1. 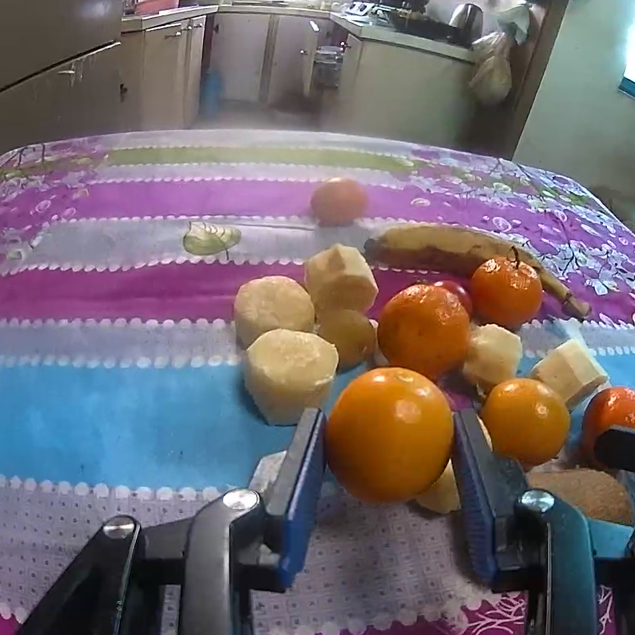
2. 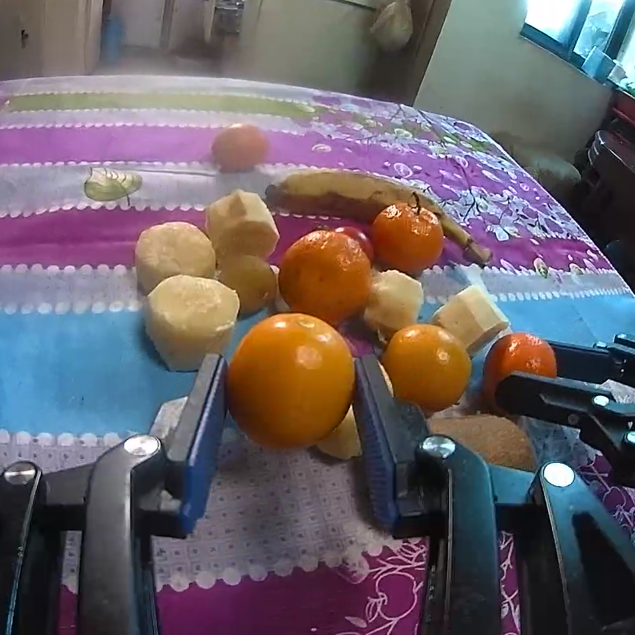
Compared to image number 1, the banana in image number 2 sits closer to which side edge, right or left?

left

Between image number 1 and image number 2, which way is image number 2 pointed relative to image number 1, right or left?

right

